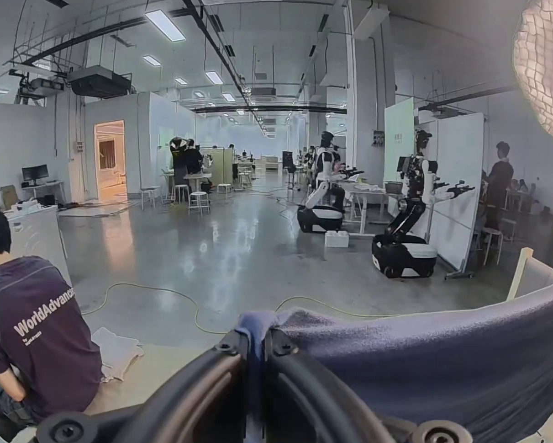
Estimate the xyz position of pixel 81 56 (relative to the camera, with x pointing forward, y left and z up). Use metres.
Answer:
(4.346, 4.773, 4.176)

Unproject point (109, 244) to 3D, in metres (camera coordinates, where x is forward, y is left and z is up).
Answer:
(3.230, 2.407, -0.338)

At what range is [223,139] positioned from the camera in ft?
21.760

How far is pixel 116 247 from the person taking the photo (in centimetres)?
316.8

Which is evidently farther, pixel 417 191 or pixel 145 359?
pixel 417 191

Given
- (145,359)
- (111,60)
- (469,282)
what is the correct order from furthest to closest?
(111,60) > (469,282) > (145,359)

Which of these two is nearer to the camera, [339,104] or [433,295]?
[433,295]

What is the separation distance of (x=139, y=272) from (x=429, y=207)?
375.4 centimetres

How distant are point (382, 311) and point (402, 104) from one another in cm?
299.4

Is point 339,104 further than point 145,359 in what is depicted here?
Yes

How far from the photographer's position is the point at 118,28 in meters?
3.079

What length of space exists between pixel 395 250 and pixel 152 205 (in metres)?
5.216

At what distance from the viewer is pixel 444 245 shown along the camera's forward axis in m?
2.799

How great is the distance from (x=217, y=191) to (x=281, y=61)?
4075 mm

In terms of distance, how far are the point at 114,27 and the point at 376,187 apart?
517.5cm

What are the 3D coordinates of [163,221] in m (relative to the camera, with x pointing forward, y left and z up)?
(4.438, 2.068, -0.007)

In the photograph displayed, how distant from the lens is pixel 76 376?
1.647 feet

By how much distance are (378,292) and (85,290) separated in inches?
111.68

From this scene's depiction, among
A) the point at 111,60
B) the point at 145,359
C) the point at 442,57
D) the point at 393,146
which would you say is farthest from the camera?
the point at 442,57

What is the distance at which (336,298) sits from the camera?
217.7 cm

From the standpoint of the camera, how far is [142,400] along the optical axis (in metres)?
0.617

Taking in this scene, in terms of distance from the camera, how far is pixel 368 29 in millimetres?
3402

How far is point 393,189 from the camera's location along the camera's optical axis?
10.569ft
